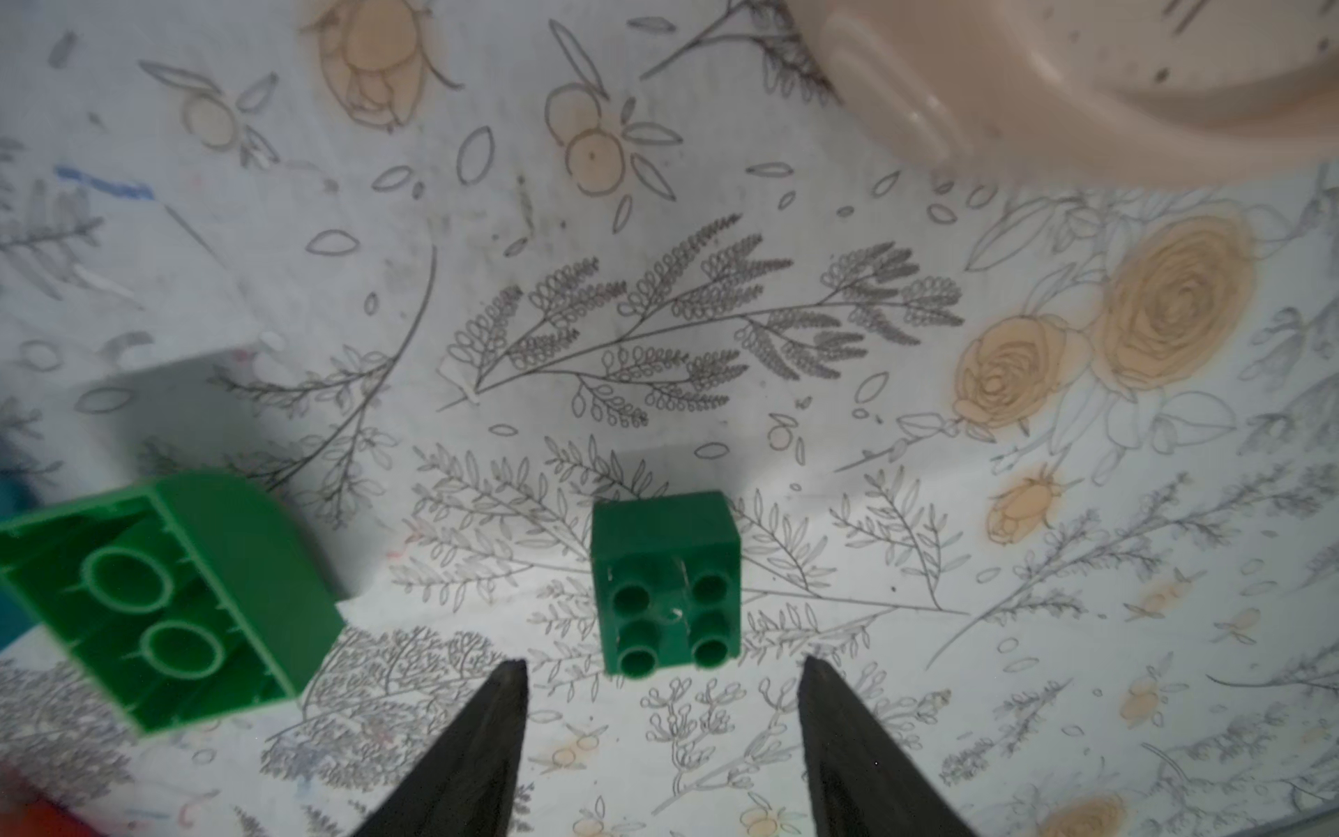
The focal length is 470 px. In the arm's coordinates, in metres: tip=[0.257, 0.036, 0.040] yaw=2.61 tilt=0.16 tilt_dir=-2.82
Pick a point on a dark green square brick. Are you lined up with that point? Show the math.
Dark green square brick: at (667, 584)
Going straight down, the gripper lands at: (661, 652)
Error right in the picture ≈ 0.002 m
Error up in the picture ≈ 0.017 m
Picture right, in the arm's axes = (cos(yaw), sin(yaw)) = (cos(2.61), sin(2.61)) = (-0.862, 0.507)
Picture up, in the arm's axes = (-sin(yaw), cos(yaw)) = (-0.507, -0.862)
Move = error right × picture right + error up × picture up = 0.002 × (-0.862, 0.507) + 0.017 × (-0.507, -0.862) = (-0.010, -0.014) m
New position = tip + move = (0.257, 0.036) + (-0.010, -0.014) = (0.247, 0.022) m
Distance to move = √((-0.010)² + (-0.014)²) = 0.017 m
Lined up (within 0.02 m)? 0.017 < 0.02, so yes
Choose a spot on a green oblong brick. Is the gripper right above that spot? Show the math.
Green oblong brick: at (167, 600)
Going straight down, the gripper lands at: (661, 652)
Error right in the picture ≈ -0.090 m
Error up in the picture ≈ 0.021 m
Picture right, in the arm's axes = (cos(yaw), sin(yaw)) = (cos(2.61), sin(2.61)) = (-0.862, 0.507)
Picture up, in the arm's axes = (-sin(yaw), cos(yaw)) = (-0.507, -0.862)
Move = error right × picture right + error up × picture up = -0.090 × (-0.862, 0.507) + 0.021 × (-0.507, -0.862) = (0.067, -0.064) m
New position = tip + move = (0.257, 0.036) + (0.067, -0.064) = (0.324, -0.028) m
Distance to move = √(0.067² + (-0.064)²) = 0.093 m
Lined up (within 0.02 m)? 0.093 ≥ 0.02, so no
